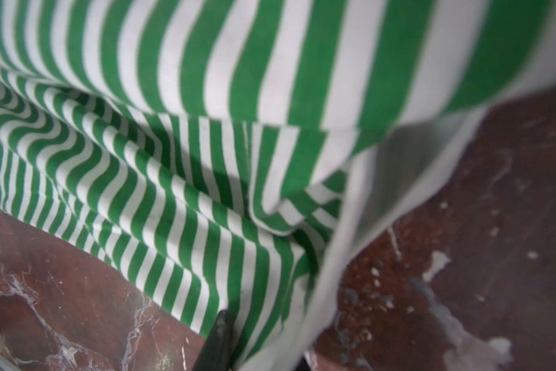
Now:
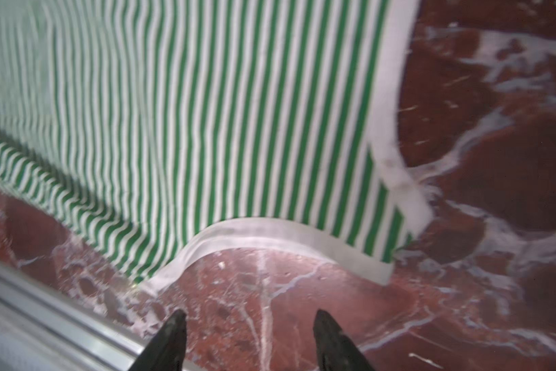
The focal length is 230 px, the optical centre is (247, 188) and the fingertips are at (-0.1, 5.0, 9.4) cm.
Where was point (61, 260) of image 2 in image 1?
[57, 370]
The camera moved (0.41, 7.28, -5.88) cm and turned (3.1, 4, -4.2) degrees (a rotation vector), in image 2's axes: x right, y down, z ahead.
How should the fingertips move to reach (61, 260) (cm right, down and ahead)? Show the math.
Match in image 1: (57, 370)
Lens distortion: small
With the camera's turn undone = (57, 370) rotated by (-3.1, -4, 4.2) degrees = (3, 388)
Disparity in y = 388 - 260 = 128 px
Pixels from centre = 388 - 188 = 200 px
Depth = (focal length × move down - pixels from centre × move ahead) / disparity = (230 × 7.28 - 200 × (-5.88)) / 128 = (1674.4 - (-1176)) / 128 = 2850.4 / 128 = 22.3 cm
Right of the camera ≈ -18.1 cm
Down from the camera ≈ 6.5 cm
From the fingertips = (right, down, depth) - fingertips = (-18.1, 6.5, 22.3) - (-0.1, 5.0, 9.4) = (-18.0, 1.5, 12.9) cm
Between the fingers? no
